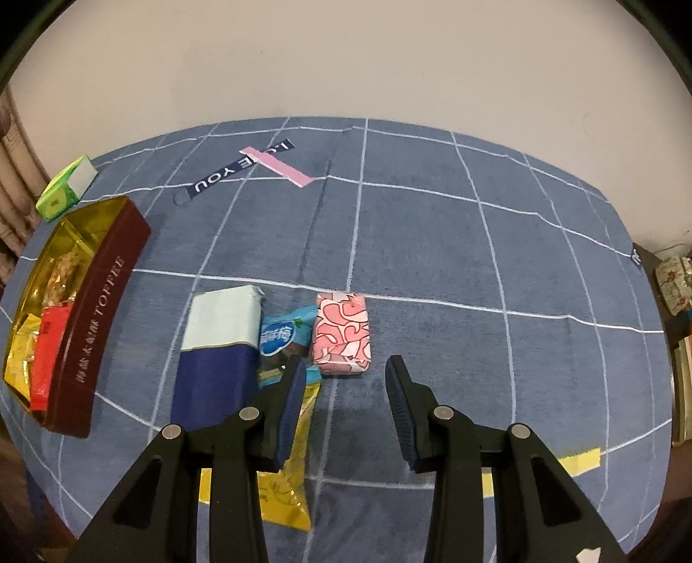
In terms of distance to the camera, which is greater: the pink patterned pack or the blue checked cloth?
blue checked cloth
How long is the pink patterned pack in actual size (inches)? Just the number.
2.0
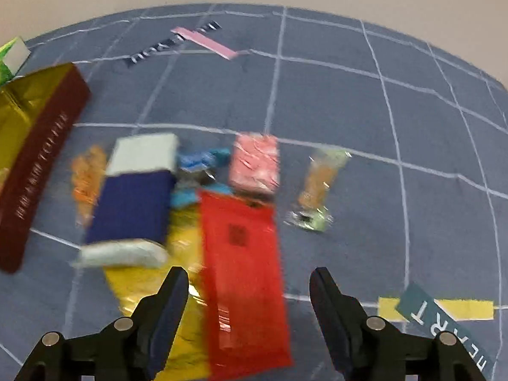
In terms of distance to the camera, which is greater: the red packet at (x=248, y=333) or the pink box?
pink box
